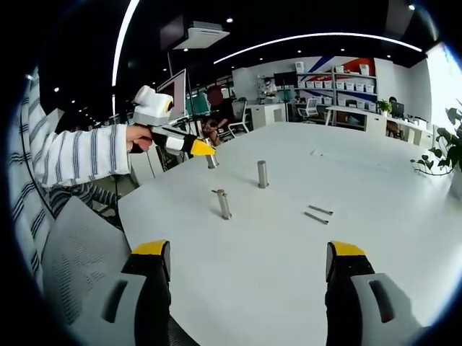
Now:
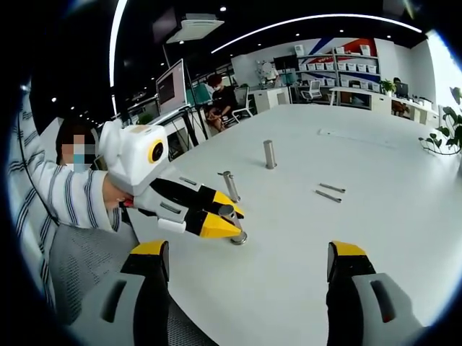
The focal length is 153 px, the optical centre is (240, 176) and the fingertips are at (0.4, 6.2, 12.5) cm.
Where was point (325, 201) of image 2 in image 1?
[313, 223]
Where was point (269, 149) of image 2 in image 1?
[262, 169]
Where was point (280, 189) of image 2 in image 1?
[271, 209]
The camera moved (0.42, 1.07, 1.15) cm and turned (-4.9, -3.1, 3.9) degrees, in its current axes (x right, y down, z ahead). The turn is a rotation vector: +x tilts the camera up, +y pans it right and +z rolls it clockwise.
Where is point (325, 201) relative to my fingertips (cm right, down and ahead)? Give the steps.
Same point in image 1: (313, 223)
Lens distortion: too large to triangulate
Depth ≈ 22.8 cm
Right of the camera ≈ 14.3 cm
Down from the camera ≈ 4.3 cm
Offset = (right, down, depth) - fingertips = (14.3, 4.3, 22.8) - (0.4, 6.2, 12.5) = (13.9, -1.9, 10.3) cm
Would closing now pinch that exact spot? no
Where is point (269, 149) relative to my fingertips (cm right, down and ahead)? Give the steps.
Same point in image 1: (262, 169)
Lens distortion: small
Corrected for the turn = (262, 169) rotated by (4.9, 3.1, -3.9) degrees = (270, 154)
Shift in y = 154 - 149 = 5 px, too small to triangulate
Depth ≈ 32.5 cm
Right of the camera ≈ 6.3 cm
Down from the camera ≈ -5.8 cm
Offset = (right, down, depth) - fingertips = (6.3, -5.8, 32.5) - (0.4, 6.2, 12.5) = (5.9, -12.0, 20.0) cm
Would closing now pinch that exact spot? no
